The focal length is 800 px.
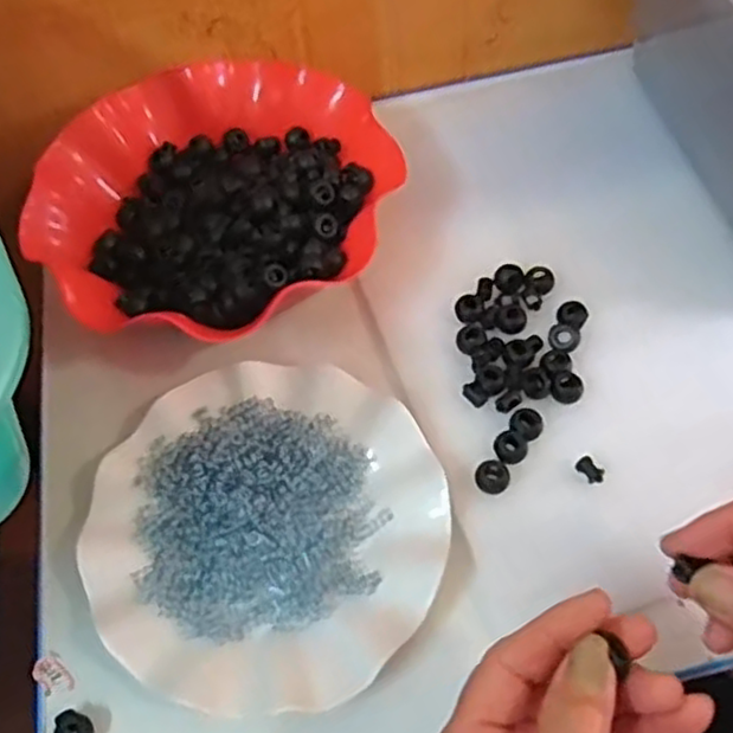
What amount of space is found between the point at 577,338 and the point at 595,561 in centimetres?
12.9

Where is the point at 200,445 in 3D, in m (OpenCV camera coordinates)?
(-0.089, 0.043, 0.426)

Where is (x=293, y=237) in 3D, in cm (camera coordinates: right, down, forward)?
(-4.3, -7.5, 46.1)

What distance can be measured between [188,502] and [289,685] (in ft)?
0.360

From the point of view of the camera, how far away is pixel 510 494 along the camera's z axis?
415mm

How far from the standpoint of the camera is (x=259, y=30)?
548 millimetres

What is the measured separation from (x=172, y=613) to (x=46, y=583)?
77mm

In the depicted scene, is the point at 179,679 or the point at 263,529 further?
the point at 263,529

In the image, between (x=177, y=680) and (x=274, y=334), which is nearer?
(x=177, y=680)

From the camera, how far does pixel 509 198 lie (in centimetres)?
53.2

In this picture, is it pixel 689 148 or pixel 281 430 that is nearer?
pixel 281 430

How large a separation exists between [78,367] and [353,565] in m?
0.210

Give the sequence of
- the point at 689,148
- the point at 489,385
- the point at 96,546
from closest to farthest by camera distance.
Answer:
the point at 96,546 → the point at 489,385 → the point at 689,148

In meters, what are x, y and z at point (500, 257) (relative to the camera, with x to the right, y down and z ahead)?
(0.084, -0.068, 0.500)

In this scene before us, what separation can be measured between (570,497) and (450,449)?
2.63 inches

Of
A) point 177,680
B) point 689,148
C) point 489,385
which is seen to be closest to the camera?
point 177,680

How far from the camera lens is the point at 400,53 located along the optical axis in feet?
1.934

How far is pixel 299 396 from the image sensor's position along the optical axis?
17.59 inches

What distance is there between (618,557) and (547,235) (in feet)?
0.690

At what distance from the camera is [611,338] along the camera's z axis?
1.507ft

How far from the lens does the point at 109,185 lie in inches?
21.00

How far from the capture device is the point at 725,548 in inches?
11.74

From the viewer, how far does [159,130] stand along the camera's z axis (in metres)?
0.544
